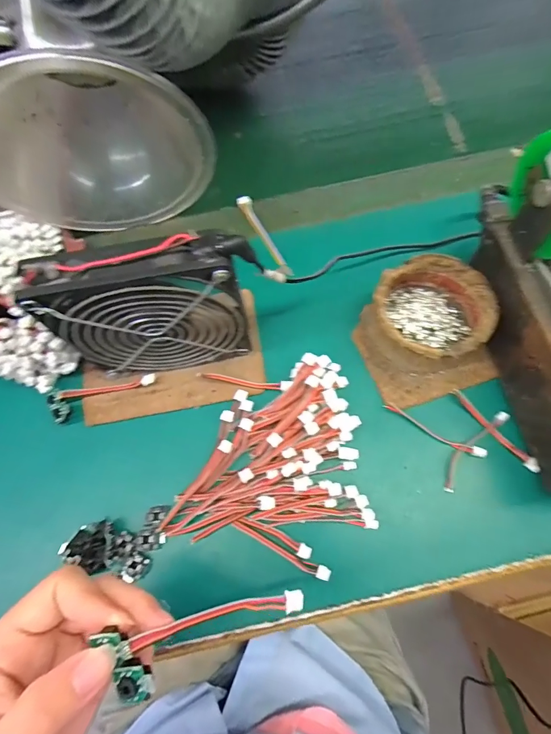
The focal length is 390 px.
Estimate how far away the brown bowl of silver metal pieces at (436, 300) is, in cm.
30.1
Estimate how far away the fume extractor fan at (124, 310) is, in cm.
26.4
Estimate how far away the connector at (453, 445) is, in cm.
28.6
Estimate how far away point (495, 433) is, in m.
0.283
